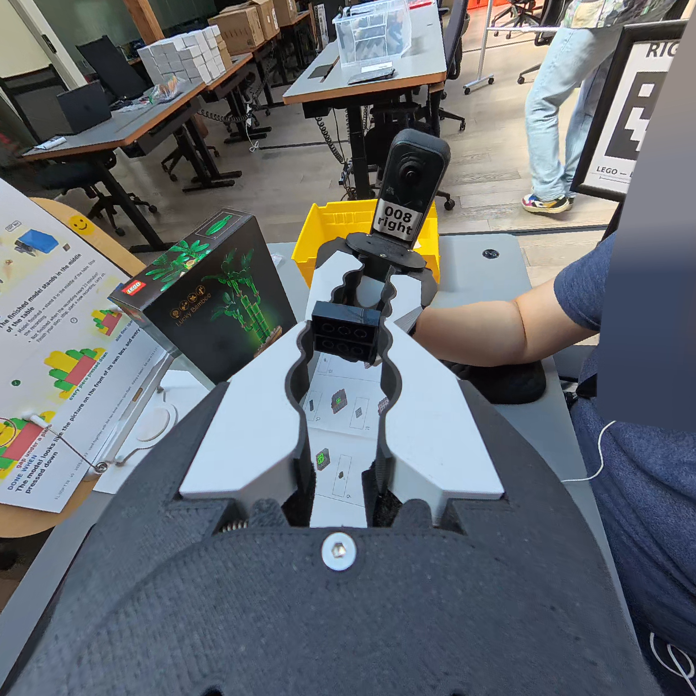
Looking through the camera, the point at [581, 281] is about 36.8 cm away.
Of the point at [513, 372] and the point at [537, 150], the lower depth value goes to the point at [513, 372].
The distance from the camera to the point at [498, 103] is 308.8 cm.
The camera is separated from the point at [345, 430] by 46.6 cm.
The point at [236, 674] lies at roughly 3.8 cm from the camera.
The distance from the camera to the point at [647, 74] comes out to 56.3 cm.
